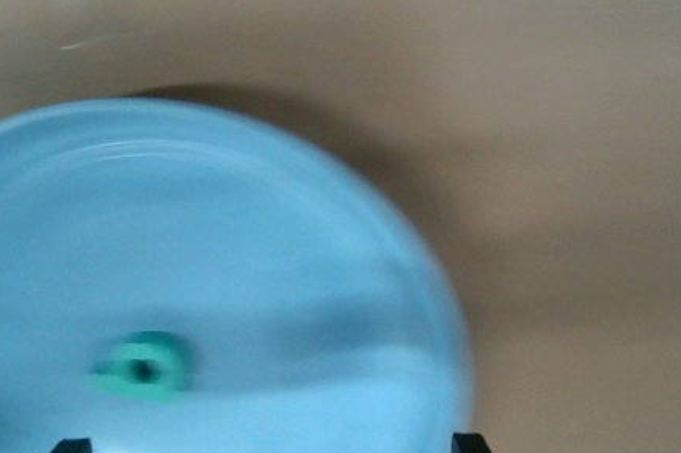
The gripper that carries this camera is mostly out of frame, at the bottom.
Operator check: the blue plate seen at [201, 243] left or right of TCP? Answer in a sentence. Relative to the gripper, the blue plate seen at [201, 243] is on the left.
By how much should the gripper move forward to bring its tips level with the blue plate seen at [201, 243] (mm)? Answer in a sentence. To be level with the blue plate seen at [201, 243], the gripper must still advance 41 mm.
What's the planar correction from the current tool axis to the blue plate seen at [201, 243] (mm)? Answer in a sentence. The alignment correction needed for the blue plate seen at [201, 243] in the tool frame is 27 mm left and 51 mm up.
